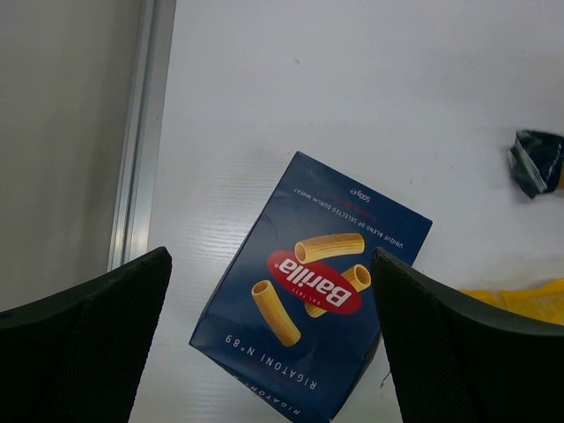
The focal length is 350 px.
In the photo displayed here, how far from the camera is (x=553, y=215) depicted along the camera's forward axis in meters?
0.38

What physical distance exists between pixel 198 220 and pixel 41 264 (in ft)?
0.57

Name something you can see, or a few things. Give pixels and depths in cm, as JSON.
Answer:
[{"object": "silver rail", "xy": [141, 132], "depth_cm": 40.4}]

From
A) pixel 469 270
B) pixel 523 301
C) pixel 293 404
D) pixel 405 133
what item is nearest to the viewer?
pixel 293 404

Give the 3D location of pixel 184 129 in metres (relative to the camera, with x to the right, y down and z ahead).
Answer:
(-0.111, -0.098, 0.394)

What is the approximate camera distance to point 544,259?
371 mm

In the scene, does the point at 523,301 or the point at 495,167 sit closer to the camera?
the point at 523,301

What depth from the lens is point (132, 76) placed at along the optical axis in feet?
1.37

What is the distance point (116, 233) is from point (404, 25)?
416 mm

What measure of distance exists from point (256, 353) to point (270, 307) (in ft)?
0.13

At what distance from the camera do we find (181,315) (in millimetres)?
361

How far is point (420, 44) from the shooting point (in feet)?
1.35

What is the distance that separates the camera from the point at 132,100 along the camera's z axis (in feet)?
1.34

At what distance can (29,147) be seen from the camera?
0.37m

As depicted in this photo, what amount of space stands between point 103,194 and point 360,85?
32.1 cm

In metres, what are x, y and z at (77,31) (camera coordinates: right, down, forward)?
(-0.236, -0.212, 0.395)

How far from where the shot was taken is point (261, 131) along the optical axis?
1.293ft

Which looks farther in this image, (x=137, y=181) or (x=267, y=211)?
(x=137, y=181)
